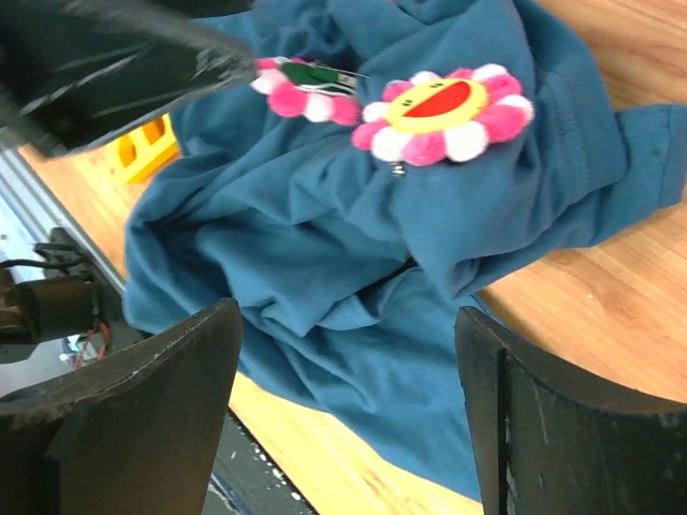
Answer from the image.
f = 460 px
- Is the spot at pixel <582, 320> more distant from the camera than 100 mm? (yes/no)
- yes
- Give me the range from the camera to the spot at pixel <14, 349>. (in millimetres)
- approximately 416 mm
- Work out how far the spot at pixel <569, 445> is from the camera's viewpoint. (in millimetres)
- approximately 62 mm
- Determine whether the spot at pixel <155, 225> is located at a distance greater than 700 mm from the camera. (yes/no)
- no
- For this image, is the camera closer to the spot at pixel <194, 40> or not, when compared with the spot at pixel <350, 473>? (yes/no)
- yes
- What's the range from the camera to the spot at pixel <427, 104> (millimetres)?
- approximately 178 mm
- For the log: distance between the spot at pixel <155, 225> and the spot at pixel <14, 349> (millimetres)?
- approximately 236 mm
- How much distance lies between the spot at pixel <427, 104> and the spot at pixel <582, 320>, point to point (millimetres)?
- approximately 141 mm
